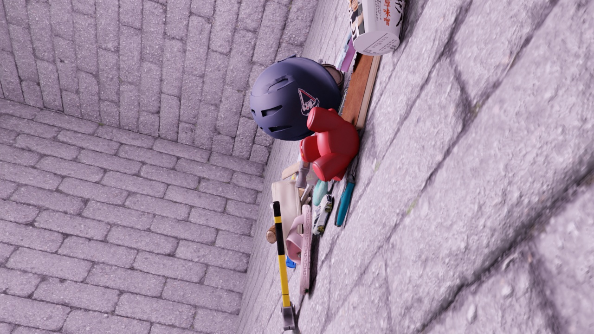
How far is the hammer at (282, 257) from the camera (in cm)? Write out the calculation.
Opposite edges: (279, 202), (289, 330)
Real size across the line of sight ≈ 31.9 cm
Apparent size = √((289 − 279)² + (330 − 202)²) = 128 px
Focal length ≈ 430 px
Depth = focal length × real size ÷ apparent size = 430 × 31.9 ÷ 128 = 107.2 cm
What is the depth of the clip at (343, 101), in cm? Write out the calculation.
Opposite edges: (347, 87), (339, 115)
Real size across the line of sight ≈ 7.4 cm
Apparent size = √((347 − 339)² + (115 − 87)²) = 29 px
Depth = focal length × real size ÷ apparent size = 430 × 7.4 ÷ 29 = 109.7 cm
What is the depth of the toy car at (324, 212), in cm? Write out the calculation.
Opposite edges: (327, 194), (313, 234)
Real size across the line of sight ≈ 10.3 cm
Apparent size = √((327 − 313)² + (234 − 194)²) = 42 px
Depth = focal length × real size ÷ apparent size = 430 × 10.3 ÷ 42 = 105.5 cm
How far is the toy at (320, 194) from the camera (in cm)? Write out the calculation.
Opposite edges: (323, 181), (316, 206)
Real size across the line of sight ≈ 6.6 cm
Apparent size = √((323 − 316)² + (206 − 181)²) = 26 px
Depth = focal length × real size ÷ apparent size = 430 × 6.6 ÷ 26 = 109.2 cm
